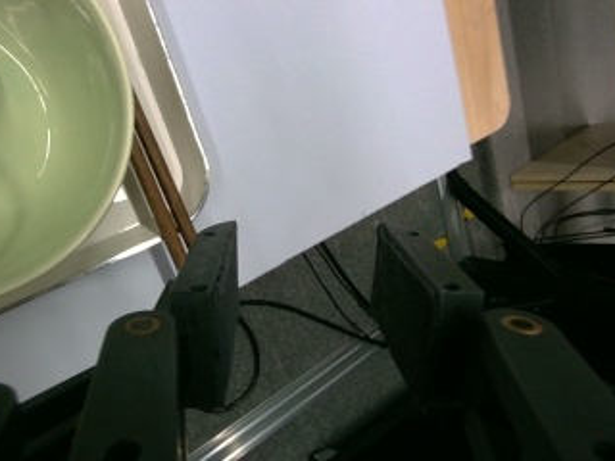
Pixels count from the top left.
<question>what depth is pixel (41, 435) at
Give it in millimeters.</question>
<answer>roughly 58 mm</answer>
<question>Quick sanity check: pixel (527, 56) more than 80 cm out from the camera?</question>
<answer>yep</answer>
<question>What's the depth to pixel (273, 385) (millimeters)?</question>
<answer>roughly 997 mm</answer>
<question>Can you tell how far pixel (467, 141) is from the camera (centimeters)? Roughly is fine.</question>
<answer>roughly 34 cm</answer>
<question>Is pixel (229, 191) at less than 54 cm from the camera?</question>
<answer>yep</answer>
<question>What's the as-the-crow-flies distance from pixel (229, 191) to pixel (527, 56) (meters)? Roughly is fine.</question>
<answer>roughly 1.54 m</answer>
